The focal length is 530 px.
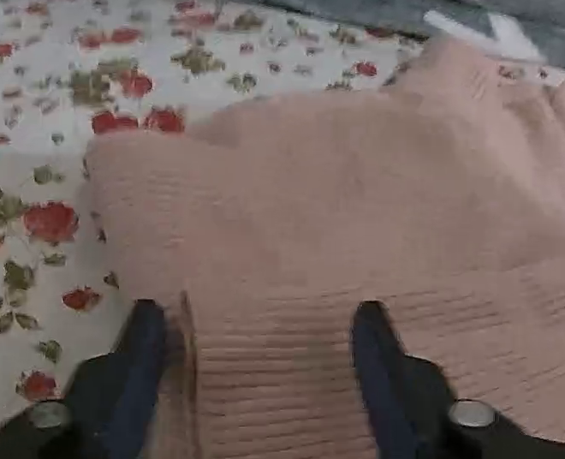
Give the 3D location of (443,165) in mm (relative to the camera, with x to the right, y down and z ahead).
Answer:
(67, -26, 213)

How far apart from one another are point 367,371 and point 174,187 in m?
0.082

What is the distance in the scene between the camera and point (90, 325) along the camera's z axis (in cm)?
14.8

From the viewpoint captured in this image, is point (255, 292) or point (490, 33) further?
point (490, 33)

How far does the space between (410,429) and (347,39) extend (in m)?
0.267

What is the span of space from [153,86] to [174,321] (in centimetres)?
15.0

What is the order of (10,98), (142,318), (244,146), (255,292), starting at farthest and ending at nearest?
(10,98) > (244,146) > (255,292) > (142,318)

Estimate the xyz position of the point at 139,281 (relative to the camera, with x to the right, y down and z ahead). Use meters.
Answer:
(-0.037, 0.014, 0.136)

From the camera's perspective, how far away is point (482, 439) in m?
0.074

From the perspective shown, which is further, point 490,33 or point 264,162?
point 490,33

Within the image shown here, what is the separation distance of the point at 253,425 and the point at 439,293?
68 millimetres

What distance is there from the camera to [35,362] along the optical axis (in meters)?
0.134

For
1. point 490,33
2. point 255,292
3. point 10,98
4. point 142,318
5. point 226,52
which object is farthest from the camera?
point 490,33

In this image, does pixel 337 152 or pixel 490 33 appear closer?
pixel 337 152

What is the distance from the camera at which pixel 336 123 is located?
215mm

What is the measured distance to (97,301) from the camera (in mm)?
155

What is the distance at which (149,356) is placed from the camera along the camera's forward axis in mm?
101

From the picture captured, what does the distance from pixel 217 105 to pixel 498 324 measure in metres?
0.158

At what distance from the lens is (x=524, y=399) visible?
0.425ft

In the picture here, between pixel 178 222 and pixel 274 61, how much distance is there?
0.509 feet

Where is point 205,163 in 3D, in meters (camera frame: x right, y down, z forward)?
(-0.025, -0.021, 0.167)

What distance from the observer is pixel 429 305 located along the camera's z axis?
0.145 meters

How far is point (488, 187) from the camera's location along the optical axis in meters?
0.211
